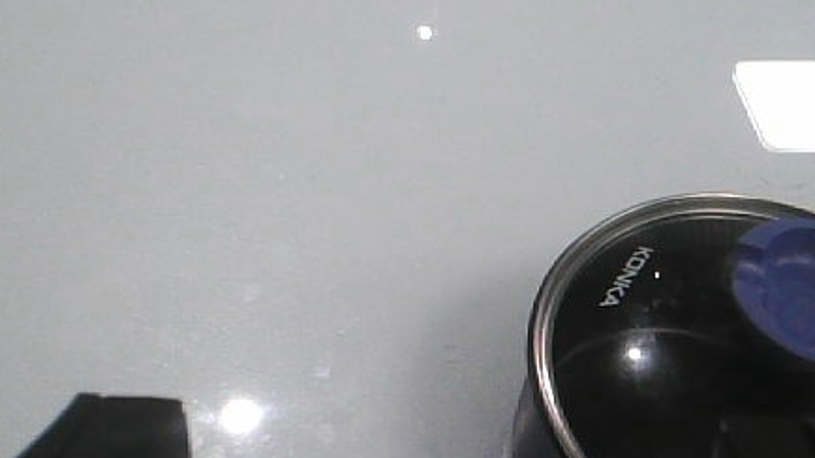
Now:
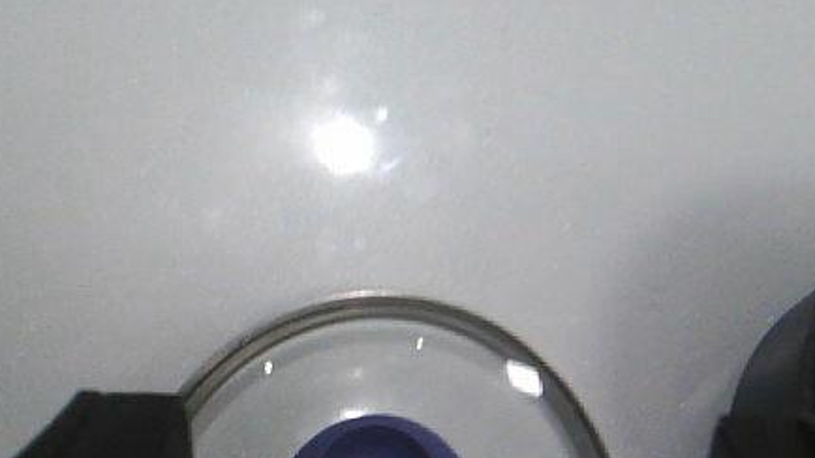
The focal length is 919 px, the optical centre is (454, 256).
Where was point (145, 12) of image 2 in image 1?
[15, 184]
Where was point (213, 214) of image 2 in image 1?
[70, 325]
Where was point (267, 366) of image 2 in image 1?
hidden
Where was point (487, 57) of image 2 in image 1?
[301, 194]
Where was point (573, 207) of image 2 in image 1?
[377, 293]
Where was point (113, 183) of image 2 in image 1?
out of view
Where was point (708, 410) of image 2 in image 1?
[498, 432]
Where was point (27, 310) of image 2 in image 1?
out of view
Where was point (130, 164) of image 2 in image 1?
out of view
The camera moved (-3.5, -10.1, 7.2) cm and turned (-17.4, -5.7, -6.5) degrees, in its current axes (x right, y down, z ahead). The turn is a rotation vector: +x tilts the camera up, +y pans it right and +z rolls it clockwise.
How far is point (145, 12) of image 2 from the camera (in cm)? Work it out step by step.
Match in image 1: (15, 184)
Lens distortion: small
With the camera's turn undone = (15, 184) rotated by (17.4, 5.7, 6.5) degrees = (120, -151)
Parallax in y = -151 − 12 = -163 px
Pixels from centre = -151 − 256 = -407 px
Depth = (focal length × move down − pixels from centre × move ahead) / parallax = (919 × (-10.1) − (-407) × 7.2) / (-163) = (-9281.9 − (-2930.4)) / (-163) = -6351.5 / (-163) = 39.0 cm
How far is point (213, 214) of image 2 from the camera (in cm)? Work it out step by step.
Match in image 1: (70, 325)
Lens distortion: small
With the camera's turn undone = (70, 325) rotated by (17.4, 5.7, 6.5) degrees = (175, 6)
Parallax in y = 6 − 214 = -208 px
Pixels from centre = 6 − 256 = -250 px
Depth = (focal length × move down − pixels from centre × move ahead) / parallax = (919 × (-10.1) − (-250) × 7.2) / (-208) = (-9281.9 − (-1800)) / (-208) = -7481.9 / (-208) = 36.0 cm
